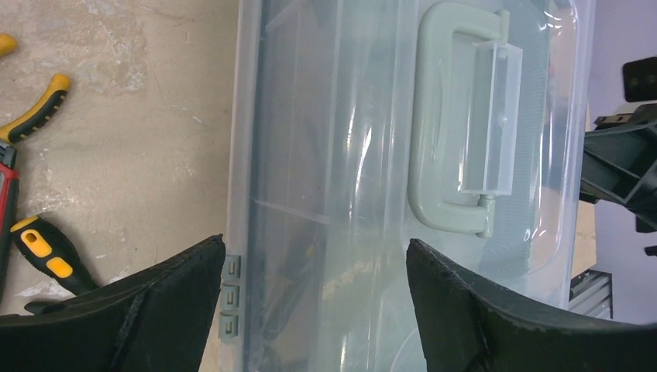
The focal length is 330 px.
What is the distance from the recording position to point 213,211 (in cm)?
31.4

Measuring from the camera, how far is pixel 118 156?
0.906 feet

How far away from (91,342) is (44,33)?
29.2 cm

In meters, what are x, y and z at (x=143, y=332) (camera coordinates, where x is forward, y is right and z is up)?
(0.081, -0.047, -0.035)

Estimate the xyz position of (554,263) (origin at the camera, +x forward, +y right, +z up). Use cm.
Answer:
(21.3, 14.2, -4.8)

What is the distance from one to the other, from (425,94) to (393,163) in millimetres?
36

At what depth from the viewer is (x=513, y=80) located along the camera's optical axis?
181 millimetres

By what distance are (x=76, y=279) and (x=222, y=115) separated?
0.583 feet

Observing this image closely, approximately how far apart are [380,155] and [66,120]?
253 millimetres

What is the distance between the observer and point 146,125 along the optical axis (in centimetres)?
28.4

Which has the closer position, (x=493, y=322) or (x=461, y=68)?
(x=493, y=322)

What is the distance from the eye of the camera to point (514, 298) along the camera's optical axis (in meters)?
0.083

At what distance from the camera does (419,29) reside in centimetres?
15.8

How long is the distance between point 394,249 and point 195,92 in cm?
23.5

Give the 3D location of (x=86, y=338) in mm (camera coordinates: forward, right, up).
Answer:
(62, -46, -28)

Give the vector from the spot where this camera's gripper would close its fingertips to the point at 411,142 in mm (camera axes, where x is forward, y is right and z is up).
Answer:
(18, 47, 48)

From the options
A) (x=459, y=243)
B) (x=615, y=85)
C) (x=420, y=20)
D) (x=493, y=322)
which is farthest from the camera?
(x=615, y=85)

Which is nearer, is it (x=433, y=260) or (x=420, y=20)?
(x=433, y=260)

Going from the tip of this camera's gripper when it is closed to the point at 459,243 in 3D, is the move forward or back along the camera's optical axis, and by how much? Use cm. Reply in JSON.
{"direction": "forward", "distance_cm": 3.1}

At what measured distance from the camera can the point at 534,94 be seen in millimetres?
192

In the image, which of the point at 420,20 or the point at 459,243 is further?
the point at 459,243

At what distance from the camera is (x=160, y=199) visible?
29.3 cm

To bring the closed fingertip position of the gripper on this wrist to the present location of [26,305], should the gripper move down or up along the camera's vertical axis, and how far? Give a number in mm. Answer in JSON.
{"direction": "down", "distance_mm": 64}

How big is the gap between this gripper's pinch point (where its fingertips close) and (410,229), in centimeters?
5.3

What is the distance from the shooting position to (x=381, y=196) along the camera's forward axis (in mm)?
169

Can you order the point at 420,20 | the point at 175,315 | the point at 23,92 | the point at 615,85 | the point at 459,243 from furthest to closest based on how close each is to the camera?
1. the point at 615,85
2. the point at 23,92
3. the point at 459,243
4. the point at 420,20
5. the point at 175,315

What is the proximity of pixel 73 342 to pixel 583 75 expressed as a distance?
0.924ft
